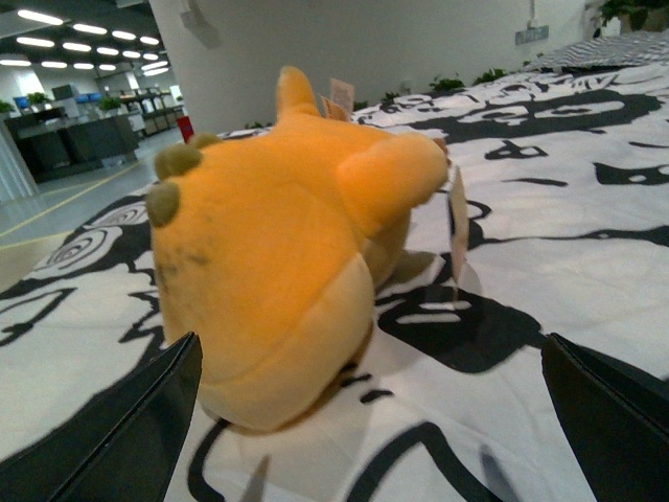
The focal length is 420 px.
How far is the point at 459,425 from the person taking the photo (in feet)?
0.542

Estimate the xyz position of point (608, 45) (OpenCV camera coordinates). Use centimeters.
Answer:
(77.6, -59.5, 116.5)

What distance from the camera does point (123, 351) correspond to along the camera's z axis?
0.268 meters

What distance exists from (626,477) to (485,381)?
109 mm

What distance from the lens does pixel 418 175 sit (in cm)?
21.6

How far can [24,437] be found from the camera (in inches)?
8.33

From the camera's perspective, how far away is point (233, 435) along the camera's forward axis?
7.26 inches

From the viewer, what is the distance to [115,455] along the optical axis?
0.223 ft

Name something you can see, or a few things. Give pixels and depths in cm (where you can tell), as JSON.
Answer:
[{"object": "white tag", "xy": [456, 225]}, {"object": "toy", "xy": [282, 240], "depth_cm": 17.2}]

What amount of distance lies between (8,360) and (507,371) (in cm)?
32.6

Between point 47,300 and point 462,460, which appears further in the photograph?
point 47,300

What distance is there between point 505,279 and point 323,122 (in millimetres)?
149

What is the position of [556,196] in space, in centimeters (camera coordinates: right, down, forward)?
(19.2, -5.2, 35.8)

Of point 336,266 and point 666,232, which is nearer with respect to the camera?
point 336,266

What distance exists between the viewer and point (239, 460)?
171mm

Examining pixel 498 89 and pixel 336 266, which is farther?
pixel 498 89

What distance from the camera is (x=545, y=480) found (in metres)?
0.138

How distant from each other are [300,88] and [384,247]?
14.5cm
